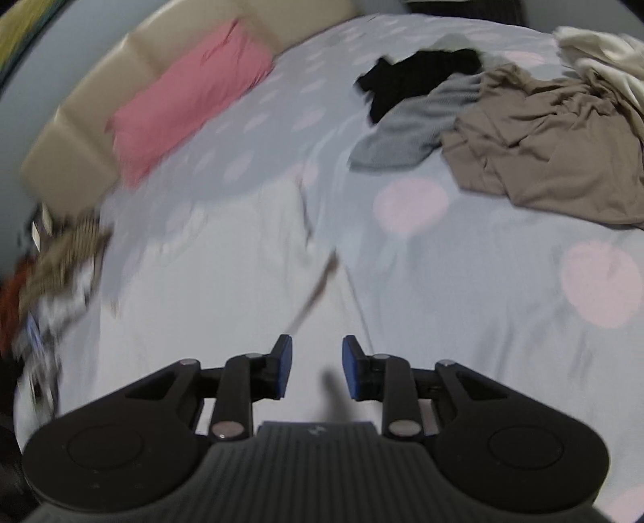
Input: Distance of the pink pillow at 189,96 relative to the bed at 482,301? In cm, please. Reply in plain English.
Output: I get 109.6 centimeters.
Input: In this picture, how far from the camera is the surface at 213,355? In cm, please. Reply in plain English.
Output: The surface at 213,355 sits about 27.2 centimeters away.
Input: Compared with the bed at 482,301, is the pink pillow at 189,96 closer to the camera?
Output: nope
